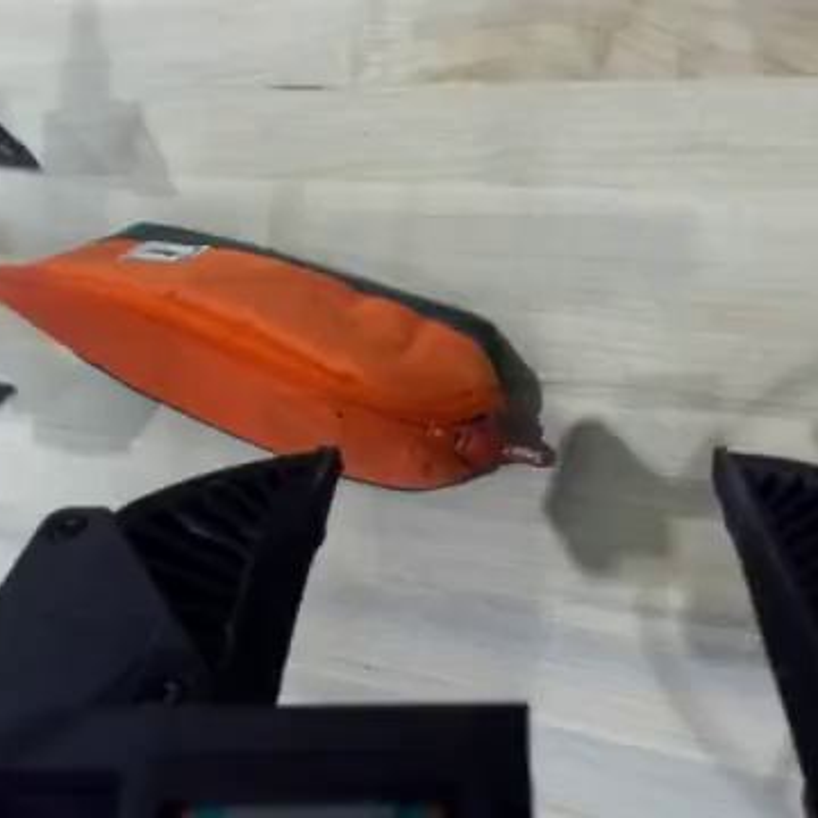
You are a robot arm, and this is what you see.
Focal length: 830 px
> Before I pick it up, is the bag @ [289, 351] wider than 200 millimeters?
no
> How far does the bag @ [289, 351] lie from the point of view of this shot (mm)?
~307 millimeters
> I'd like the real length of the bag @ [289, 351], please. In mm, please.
~220 millimeters
